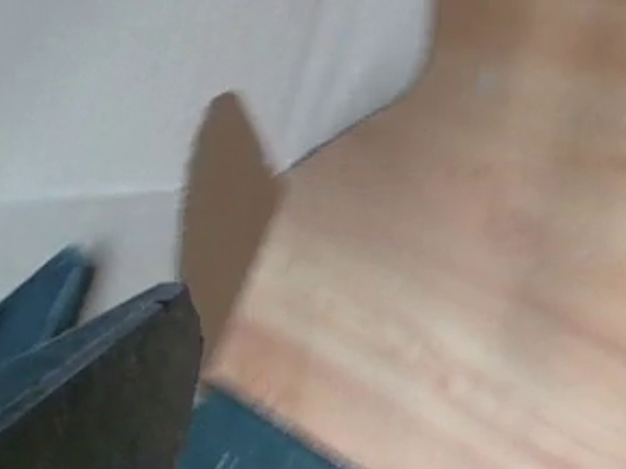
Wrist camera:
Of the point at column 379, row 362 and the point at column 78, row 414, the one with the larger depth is the point at column 379, row 362.
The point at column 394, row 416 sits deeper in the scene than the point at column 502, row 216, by 6.7 cm.
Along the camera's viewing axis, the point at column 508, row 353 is 39.0 cm out.
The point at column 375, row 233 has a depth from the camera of 42.9 cm.
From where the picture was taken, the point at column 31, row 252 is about 29.7 cm away.
